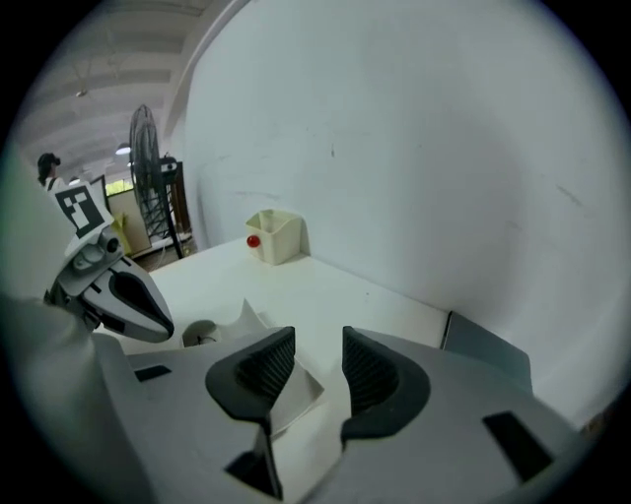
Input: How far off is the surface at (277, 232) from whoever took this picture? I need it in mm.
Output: I'd estimate 328 mm.
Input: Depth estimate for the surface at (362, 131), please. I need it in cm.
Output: I'd estimate 23.5 cm.
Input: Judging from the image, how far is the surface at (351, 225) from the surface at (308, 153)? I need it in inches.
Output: About 8.0 in.
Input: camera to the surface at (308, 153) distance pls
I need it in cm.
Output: Around 31.6 cm.
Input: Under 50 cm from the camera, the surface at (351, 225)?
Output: Yes.
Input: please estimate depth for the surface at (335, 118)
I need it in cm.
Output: Depth: 25.1 cm.
